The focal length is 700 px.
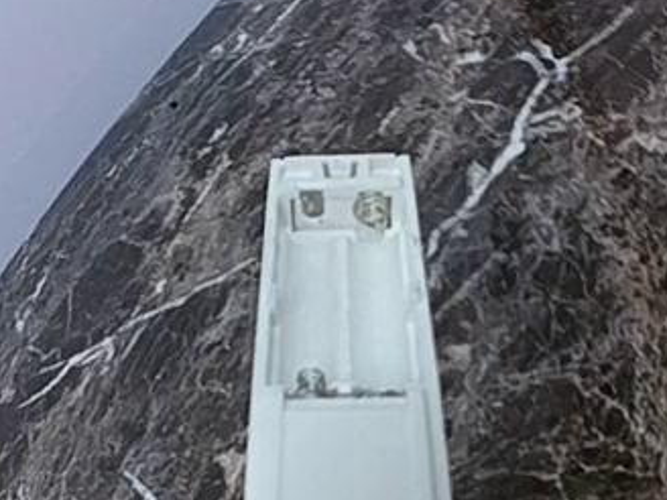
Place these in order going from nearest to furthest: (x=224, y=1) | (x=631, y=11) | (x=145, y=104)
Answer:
1. (x=631, y=11)
2. (x=145, y=104)
3. (x=224, y=1)

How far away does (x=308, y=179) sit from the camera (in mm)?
140

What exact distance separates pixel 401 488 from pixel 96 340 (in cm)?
28.8

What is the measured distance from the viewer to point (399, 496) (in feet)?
0.294

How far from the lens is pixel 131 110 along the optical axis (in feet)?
1.718

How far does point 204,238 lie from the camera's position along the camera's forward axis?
34.0 centimetres

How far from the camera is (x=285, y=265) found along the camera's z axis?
0.128m

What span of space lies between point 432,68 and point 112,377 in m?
0.208

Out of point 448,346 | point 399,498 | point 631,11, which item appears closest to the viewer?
point 399,498

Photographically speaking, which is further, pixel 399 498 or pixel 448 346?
pixel 448 346

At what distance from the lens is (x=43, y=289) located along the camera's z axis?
425 millimetres

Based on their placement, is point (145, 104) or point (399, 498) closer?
point (399, 498)

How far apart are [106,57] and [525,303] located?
1.489 ft

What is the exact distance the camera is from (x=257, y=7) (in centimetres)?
49.8

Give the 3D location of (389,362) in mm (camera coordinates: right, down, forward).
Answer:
(9, 18, 111)

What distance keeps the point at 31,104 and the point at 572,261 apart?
1.495 feet

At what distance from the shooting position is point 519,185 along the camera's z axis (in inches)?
9.37

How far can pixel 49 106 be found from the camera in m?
0.524

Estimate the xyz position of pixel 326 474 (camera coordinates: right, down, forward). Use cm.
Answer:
(-0.1, 3.1, 9.3)

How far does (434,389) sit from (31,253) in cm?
44.2

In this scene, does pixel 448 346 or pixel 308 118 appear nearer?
pixel 448 346

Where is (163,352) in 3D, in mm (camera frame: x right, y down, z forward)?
(-76, 45, 303)

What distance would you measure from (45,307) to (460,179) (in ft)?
0.913
